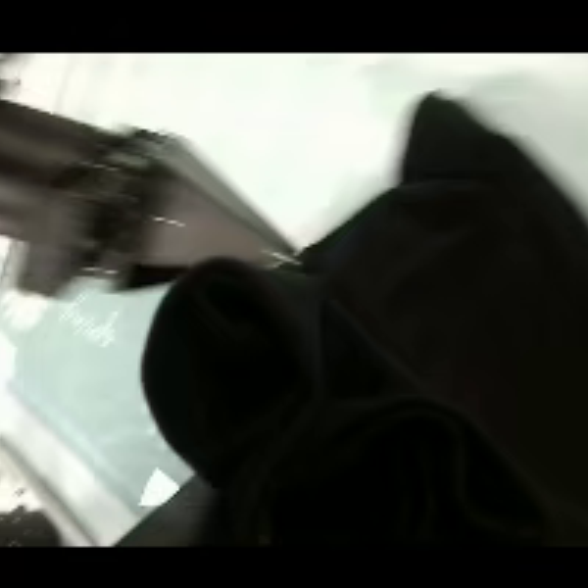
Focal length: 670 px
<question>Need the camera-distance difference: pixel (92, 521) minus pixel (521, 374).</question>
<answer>23.9 centimetres</answer>
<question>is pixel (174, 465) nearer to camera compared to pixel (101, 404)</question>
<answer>yes</answer>
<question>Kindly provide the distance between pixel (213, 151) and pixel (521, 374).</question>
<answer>33.7 centimetres</answer>
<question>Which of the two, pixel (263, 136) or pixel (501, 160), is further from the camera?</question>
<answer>pixel (263, 136)</answer>
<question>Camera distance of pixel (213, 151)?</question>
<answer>59.7 centimetres</answer>
